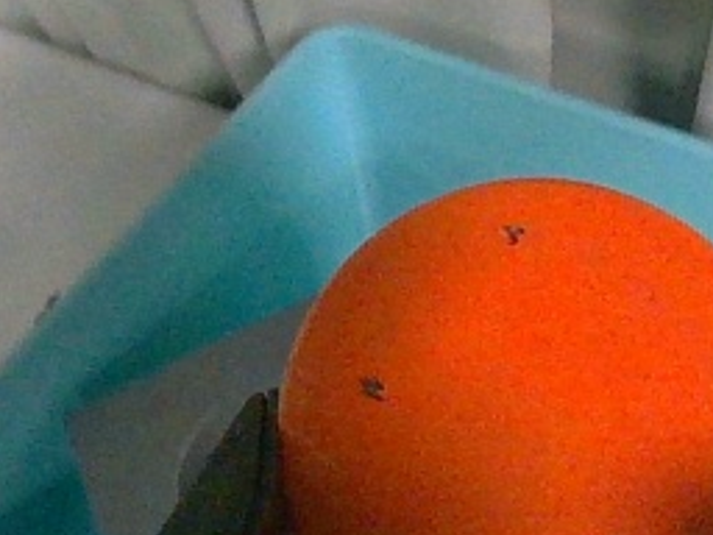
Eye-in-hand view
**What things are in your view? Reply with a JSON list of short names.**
["orange round object", "light blue bin", "dark gripper finger", "whitish fabric"]

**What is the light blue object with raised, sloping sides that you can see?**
A plastic bin or tray

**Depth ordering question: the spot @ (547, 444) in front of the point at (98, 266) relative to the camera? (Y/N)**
Y

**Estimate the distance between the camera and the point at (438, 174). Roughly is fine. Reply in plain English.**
About 0.37 meters.

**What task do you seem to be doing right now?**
Picking up or placing a round object at a bin

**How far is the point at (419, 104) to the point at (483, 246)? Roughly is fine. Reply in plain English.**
Approximately 0.26 meters.

